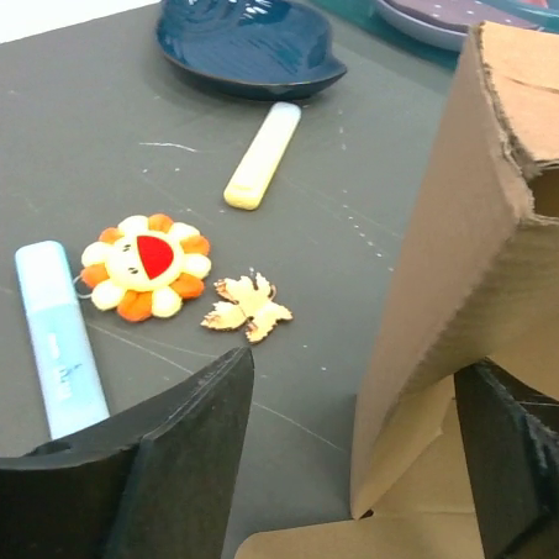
Camera depth of the yellow marker at pixel (262, 153) relative to the light blue marker at pixel (61, 339): farther.
In order to be centred horizontally, the light blue marker at pixel (61, 339) would have to be shifted to the right.
the on-screen vertical direction for getting the light blue marker at pixel (61, 339) to the yellow marker at pixel (262, 153) is up
Since the light blue marker at pixel (61, 339) won't move, the yellow marker at pixel (262, 153) must go to the left in the image to meet it.
